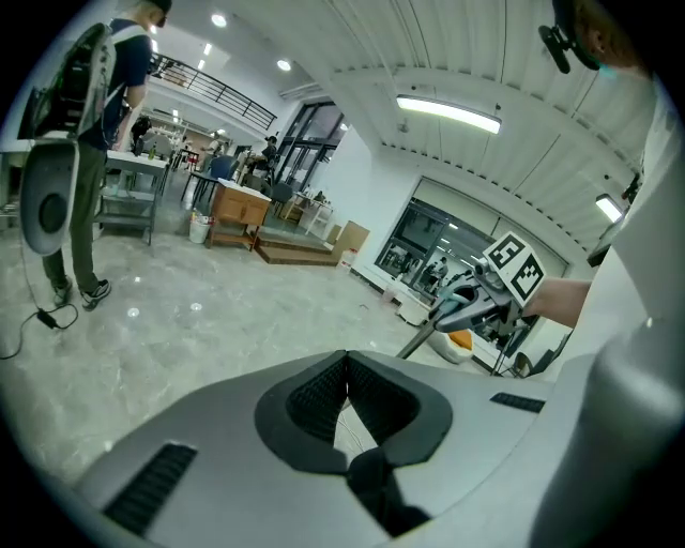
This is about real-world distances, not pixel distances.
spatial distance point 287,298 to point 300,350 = 0.63 m
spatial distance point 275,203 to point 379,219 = 2.63 m
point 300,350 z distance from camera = 1.08 m
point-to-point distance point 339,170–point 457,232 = 3.07 m
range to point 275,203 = 3.79 m
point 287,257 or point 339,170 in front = point 287,257
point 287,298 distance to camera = 1.57 m
